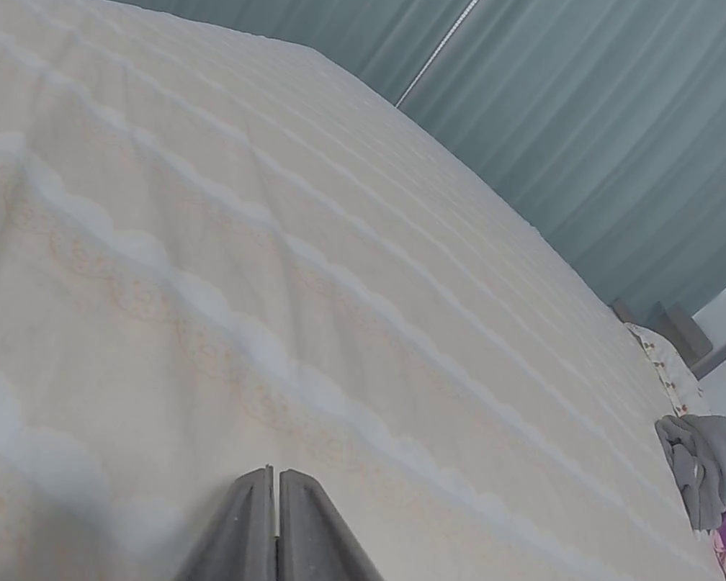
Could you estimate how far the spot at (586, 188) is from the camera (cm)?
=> Roughly 138.5 centimeters from the viewpoint.
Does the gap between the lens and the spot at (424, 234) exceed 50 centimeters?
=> no
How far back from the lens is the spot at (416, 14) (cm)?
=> 117.6 centimeters from the camera.
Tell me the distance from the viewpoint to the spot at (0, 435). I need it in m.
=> It's 0.058 meters away.
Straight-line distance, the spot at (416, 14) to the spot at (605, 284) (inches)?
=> About 52.5 inches, straight-line.
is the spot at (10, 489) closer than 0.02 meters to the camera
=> no
